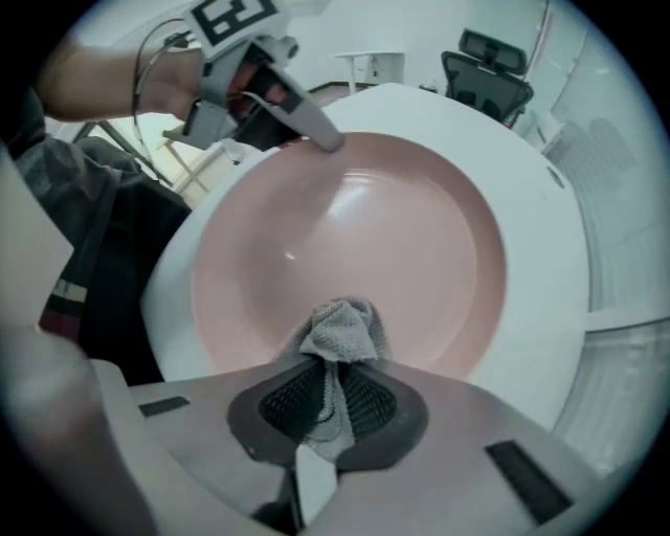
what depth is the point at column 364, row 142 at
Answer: 13.8 cm.
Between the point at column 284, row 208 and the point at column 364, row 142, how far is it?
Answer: 11.3 cm.
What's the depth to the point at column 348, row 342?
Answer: 9.6 cm.
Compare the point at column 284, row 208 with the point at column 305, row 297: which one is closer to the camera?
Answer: The point at column 305, row 297.
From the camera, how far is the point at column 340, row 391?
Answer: 9.3 cm.
